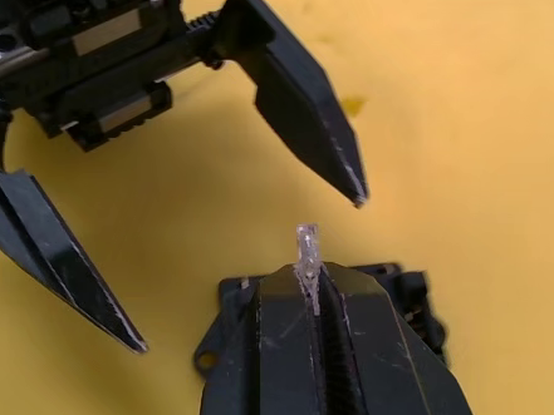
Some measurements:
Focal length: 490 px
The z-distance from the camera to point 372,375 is 6 cm.
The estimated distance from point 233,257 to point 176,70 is 7 cm.
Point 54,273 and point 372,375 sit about 8 cm from each other.
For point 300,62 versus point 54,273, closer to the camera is point 54,273.
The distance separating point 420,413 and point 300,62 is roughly 11 cm.
